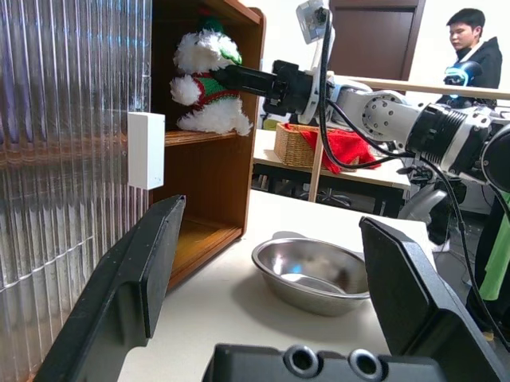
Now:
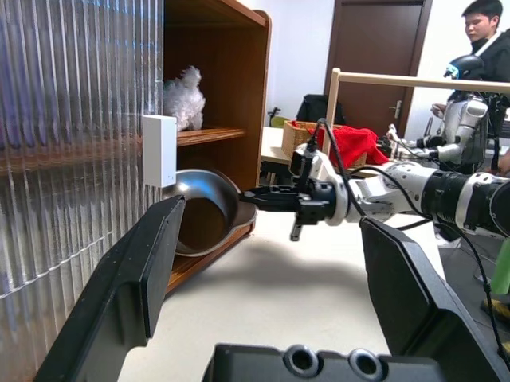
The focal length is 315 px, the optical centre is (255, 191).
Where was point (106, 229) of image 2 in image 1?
[86, 233]
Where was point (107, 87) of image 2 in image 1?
[88, 81]
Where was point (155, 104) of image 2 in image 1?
[142, 100]
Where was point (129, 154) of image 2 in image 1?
[112, 153]
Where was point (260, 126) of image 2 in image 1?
[253, 127]
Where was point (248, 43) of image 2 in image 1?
[241, 41]
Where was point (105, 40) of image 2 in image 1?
[87, 30]
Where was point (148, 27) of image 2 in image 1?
[135, 18]
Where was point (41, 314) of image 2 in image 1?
[9, 328]
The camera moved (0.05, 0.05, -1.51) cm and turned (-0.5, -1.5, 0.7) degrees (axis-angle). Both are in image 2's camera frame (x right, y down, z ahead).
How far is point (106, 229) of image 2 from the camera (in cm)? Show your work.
In image 1: (86, 233)
Lens distortion: small
Corrected for the turn = (86, 233) rotated by (0.5, 1.5, -0.7) degrees = (97, 232)
Parallax in x = 97 - 106 = -9 px, too small to triangulate
Depth ≈ 24.8 cm
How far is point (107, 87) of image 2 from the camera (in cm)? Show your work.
In image 1: (88, 81)
Lens distortion: small
Corrected for the turn = (88, 81) rotated by (0.5, 1.5, -0.7) degrees = (97, 81)
Parallax in x = 97 - 107 = -10 px
Pixels from centre = 97 - 255 = -158 px
Depth = (focal length · move right - pixels from centre · move ahead) / parallax = (315 · 0.05 - (-158) · (-1.51)) / (-10) = (15.75 - 238.58) / (-10) = -222.83 / (-10) = 22.3 cm
